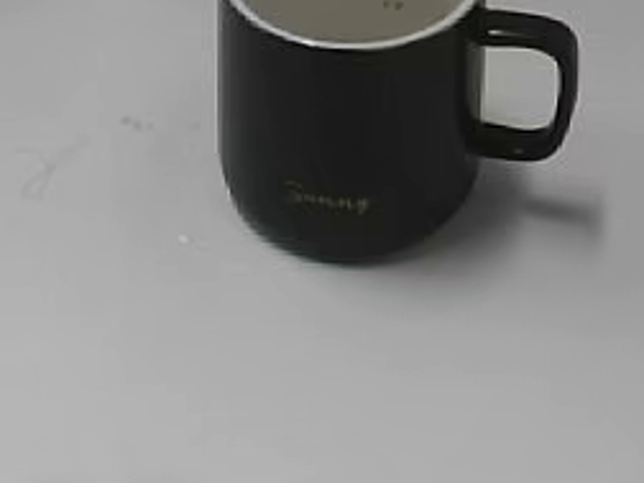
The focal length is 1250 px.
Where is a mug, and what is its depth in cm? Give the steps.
Location: (379, 152)
Edge pixels: (221, 77), (576, 77)
Size in the image = 576 − 221 = 355 px
True size ≈ 10.7 cm
Distance = focal length × true size ÷ size in the image = 1250 × 10.7 ÷ 355 = 37.7 cm
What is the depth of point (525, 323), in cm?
39.9
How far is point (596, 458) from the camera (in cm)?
37.0
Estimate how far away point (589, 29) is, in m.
0.49
